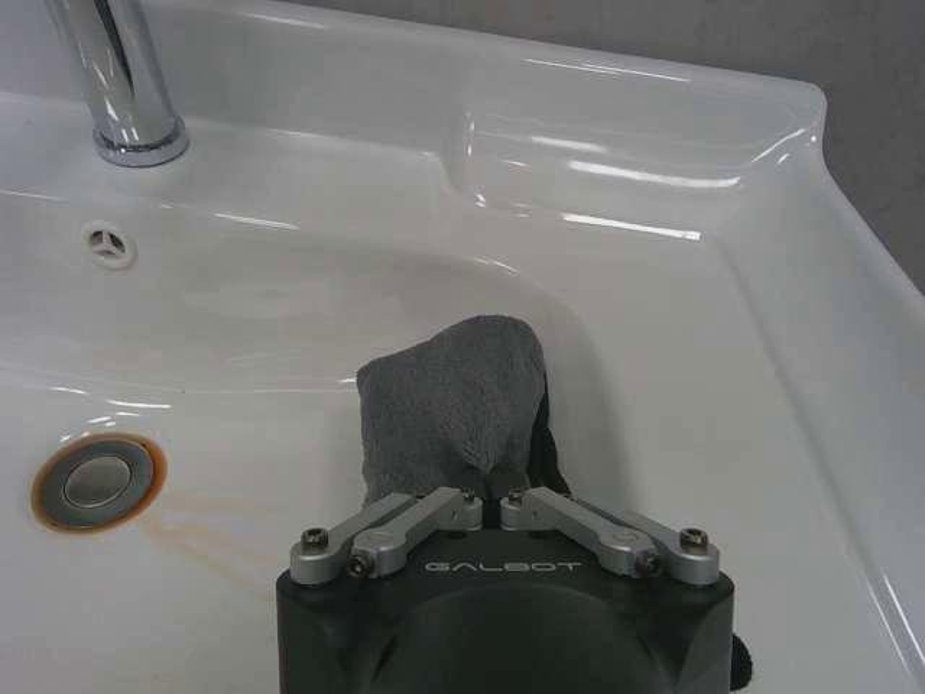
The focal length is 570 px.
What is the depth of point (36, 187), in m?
0.300
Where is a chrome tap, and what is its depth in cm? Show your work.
Position in the image: (117, 80)
Edges: (85, 89), (158, 63)
Span in pixels = √((158 − 85)² + (89 − 63)²) = 77 px
Real span ≈ 4.1 cm
Distance from the camera = focal length × real span / span in pixels = 570 × 4.1 / 77 = 30.4 cm
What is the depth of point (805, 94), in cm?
33.7
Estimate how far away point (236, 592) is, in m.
0.285
